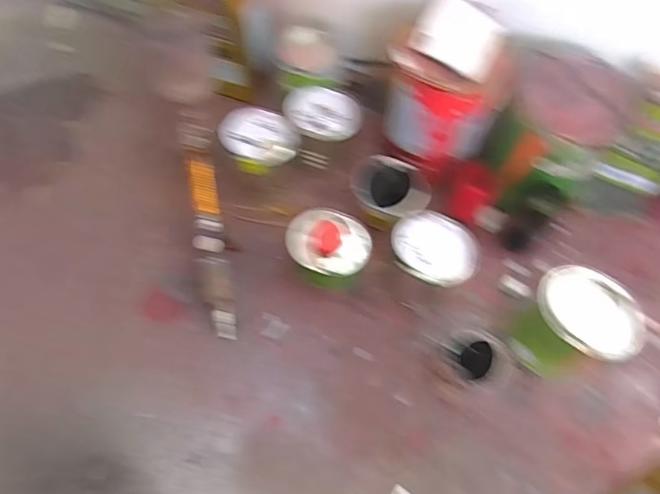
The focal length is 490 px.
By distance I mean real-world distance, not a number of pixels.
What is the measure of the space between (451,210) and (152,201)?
0.486m

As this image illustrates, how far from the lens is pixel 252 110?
0.743 m

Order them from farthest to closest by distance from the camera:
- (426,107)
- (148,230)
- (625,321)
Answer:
1. (148,230)
2. (426,107)
3. (625,321)

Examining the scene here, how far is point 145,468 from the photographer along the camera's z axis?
0.611m

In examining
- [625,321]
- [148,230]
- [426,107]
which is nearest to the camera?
[625,321]

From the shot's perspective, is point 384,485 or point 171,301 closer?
point 384,485

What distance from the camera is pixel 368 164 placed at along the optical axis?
753mm

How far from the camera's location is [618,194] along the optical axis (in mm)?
846

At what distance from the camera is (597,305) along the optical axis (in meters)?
0.597

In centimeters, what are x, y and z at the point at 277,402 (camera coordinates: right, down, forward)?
(-6.9, 20.7, 64.4)

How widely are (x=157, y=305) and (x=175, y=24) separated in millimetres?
397

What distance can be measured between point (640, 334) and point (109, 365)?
0.684m

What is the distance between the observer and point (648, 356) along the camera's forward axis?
0.709m

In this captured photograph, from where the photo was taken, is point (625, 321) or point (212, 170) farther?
point (212, 170)

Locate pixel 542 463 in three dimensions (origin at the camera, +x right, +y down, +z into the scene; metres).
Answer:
(0.268, 0.274, 0.614)

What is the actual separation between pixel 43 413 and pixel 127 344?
5.08 inches

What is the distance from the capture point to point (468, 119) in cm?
71.0

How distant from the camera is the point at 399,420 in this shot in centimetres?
65.6

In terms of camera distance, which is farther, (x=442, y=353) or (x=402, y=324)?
(x=402, y=324)

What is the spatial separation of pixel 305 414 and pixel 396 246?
10.01 inches

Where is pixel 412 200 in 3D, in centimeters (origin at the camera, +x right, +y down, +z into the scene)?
(12.3, -7.0, 72.6)

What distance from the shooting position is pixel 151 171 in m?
0.802

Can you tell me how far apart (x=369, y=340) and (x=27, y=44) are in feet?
3.127
